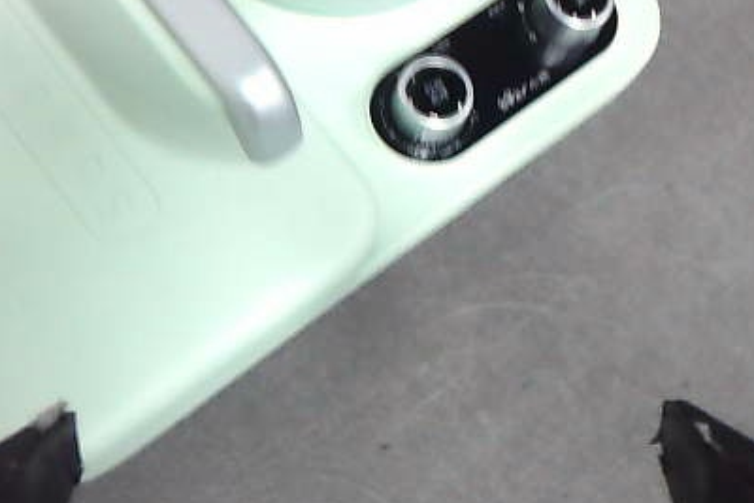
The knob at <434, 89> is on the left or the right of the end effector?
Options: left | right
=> right
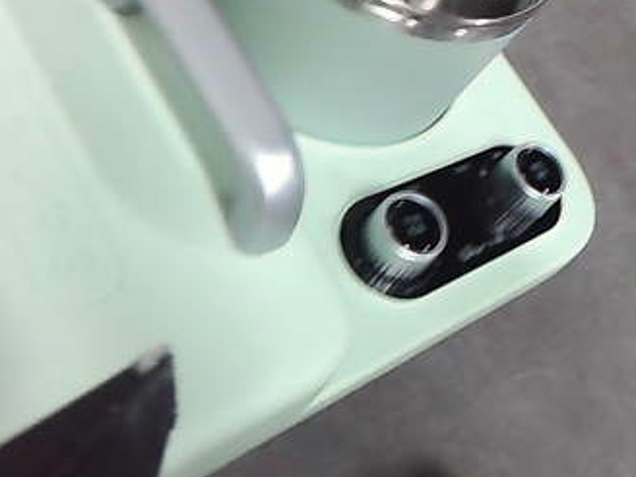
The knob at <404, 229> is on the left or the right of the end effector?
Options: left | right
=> left
